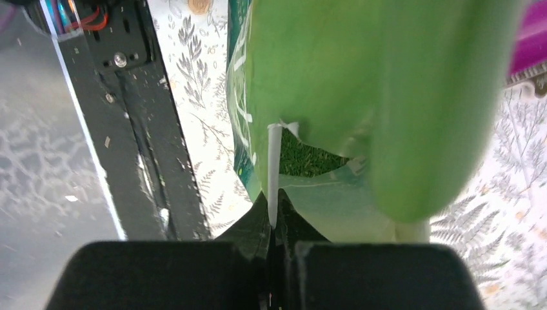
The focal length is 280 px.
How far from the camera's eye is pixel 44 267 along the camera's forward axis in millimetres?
405

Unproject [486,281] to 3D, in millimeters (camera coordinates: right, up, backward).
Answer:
(283, -165, -371)

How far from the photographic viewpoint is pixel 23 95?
35.6 cm

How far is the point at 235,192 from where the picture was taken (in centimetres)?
36.7

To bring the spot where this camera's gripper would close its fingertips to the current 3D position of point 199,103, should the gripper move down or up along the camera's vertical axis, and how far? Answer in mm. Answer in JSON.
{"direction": "up", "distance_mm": 86}

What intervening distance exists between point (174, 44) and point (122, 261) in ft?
1.158

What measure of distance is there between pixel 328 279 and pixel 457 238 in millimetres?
414

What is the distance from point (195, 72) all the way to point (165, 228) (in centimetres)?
21.3

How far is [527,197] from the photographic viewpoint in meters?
0.346

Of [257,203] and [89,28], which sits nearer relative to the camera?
[257,203]

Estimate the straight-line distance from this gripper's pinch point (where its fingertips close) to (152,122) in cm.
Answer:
26.7

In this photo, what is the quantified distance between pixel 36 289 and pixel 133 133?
0.960ft

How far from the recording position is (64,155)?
369 mm

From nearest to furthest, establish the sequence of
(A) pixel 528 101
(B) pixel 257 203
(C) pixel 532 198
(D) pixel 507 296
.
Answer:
(B) pixel 257 203 < (A) pixel 528 101 < (C) pixel 532 198 < (D) pixel 507 296

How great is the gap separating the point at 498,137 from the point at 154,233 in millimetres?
458

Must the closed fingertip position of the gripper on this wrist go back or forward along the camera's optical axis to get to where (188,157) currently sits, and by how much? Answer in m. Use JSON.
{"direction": "forward", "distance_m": 0.214}

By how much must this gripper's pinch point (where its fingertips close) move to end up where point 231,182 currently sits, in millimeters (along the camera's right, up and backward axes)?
(-57, -13, -215)

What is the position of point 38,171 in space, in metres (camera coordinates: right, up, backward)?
(-0.324, -0.018, -0.376)

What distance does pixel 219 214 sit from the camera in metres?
0.375

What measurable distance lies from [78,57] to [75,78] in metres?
0.026

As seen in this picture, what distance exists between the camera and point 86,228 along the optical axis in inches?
15.29

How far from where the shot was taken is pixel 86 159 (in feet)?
1.207

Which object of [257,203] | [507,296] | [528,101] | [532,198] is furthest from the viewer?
[507,296]

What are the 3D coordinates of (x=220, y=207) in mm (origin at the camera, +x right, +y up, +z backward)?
(-75, -66, -373)

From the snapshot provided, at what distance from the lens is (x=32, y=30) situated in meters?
0.339

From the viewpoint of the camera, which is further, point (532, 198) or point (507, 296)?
point (507, 296)

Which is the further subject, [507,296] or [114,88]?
[507,296]
